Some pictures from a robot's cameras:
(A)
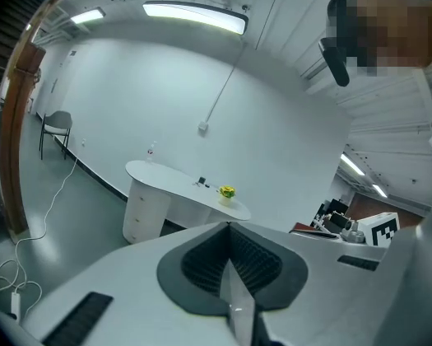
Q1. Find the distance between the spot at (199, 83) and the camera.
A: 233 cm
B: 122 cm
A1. B: 122 cm

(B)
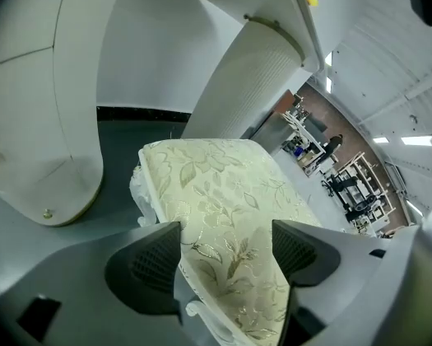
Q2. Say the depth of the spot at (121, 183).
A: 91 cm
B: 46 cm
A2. B: 46 cm

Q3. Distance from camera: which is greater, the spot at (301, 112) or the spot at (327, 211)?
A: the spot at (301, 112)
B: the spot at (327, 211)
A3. A: the spot at (301, 112)

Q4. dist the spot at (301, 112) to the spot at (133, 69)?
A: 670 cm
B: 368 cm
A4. B: 368 cm

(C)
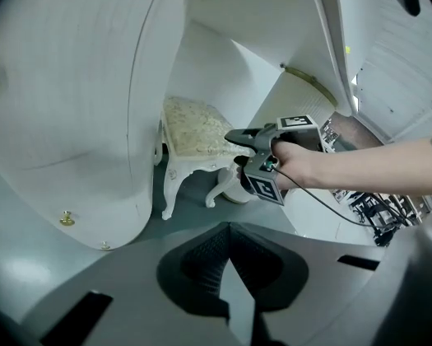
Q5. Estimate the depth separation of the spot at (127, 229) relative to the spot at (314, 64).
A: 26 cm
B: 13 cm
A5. B: 13 cm

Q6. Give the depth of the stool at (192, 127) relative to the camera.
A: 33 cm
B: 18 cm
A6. A: 33 cm

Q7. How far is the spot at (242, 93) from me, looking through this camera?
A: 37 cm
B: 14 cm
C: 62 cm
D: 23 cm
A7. C: 62 cm

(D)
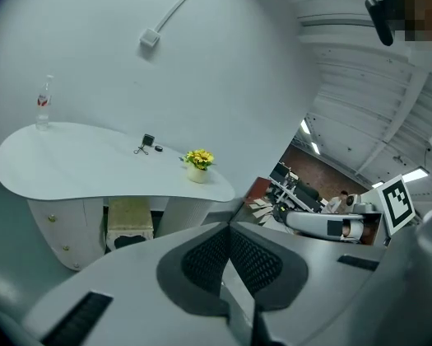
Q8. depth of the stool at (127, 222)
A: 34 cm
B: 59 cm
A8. B: 59 cm

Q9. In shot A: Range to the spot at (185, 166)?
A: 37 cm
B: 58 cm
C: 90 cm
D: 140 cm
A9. D: 140 cm

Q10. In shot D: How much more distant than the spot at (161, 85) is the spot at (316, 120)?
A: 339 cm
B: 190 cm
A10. B: 190 cm

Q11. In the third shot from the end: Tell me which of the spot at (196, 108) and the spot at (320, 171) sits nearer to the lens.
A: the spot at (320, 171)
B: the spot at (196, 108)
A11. B: the spot at (196, 108)

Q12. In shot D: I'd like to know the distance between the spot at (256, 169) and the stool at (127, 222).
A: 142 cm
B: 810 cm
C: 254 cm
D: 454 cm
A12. A: 142 cm

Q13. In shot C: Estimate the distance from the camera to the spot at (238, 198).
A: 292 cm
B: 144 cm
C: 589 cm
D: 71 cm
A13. D: 71 cm

